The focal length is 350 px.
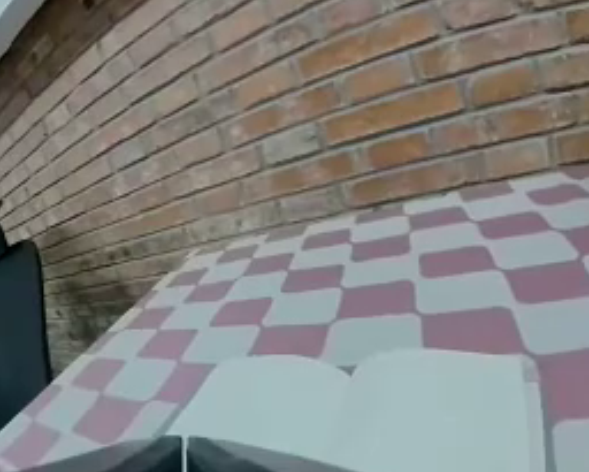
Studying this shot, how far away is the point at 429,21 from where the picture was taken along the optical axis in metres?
0.51

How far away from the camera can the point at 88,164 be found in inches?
30.76

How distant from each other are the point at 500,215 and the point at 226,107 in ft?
1.60

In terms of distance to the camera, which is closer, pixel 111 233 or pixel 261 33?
pixel 261 33

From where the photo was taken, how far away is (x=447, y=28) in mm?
507

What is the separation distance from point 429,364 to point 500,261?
191 millimetres

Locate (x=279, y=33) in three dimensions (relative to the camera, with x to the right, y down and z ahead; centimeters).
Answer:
(-1.0, -34.4, 56.5)

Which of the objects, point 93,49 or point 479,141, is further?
point 93,49

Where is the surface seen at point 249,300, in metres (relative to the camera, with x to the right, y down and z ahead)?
(-0.061, 0.091, 0.487)

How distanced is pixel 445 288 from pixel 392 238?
0.529 ft

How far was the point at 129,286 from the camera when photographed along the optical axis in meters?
0.93

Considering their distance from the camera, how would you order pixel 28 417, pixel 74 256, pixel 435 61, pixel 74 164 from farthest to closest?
pixel 74 256 → pixel 74 164 → pixel 435 61 → pixel 28 417

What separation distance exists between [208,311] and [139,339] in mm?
115

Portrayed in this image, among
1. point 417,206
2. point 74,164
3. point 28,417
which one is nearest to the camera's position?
point 28,417

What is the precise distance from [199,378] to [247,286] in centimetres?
19.7

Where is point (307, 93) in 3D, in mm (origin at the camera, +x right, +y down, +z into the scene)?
(29, -245, 600)

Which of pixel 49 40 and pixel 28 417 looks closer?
pixel 28 417

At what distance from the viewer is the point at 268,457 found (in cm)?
8.9

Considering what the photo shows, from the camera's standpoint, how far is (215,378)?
1.091 ft

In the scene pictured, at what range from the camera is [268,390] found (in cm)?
29.7

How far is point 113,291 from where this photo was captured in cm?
96.1

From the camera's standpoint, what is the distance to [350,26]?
0.54 metres

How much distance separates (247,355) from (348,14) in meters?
0.53
